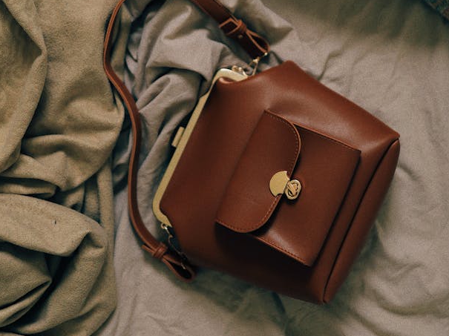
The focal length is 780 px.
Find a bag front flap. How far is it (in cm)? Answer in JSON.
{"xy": [288, 187], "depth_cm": 66.6}
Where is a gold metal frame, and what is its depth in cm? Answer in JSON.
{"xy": [185, 138], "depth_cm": 75.6}
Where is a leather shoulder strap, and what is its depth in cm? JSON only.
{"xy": [133, 115], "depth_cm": 75.0}
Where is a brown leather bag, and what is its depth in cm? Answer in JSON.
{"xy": [263, 172], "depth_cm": 68.0}
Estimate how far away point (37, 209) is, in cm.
71.8
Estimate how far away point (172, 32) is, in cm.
74.9
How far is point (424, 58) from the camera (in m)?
0.767
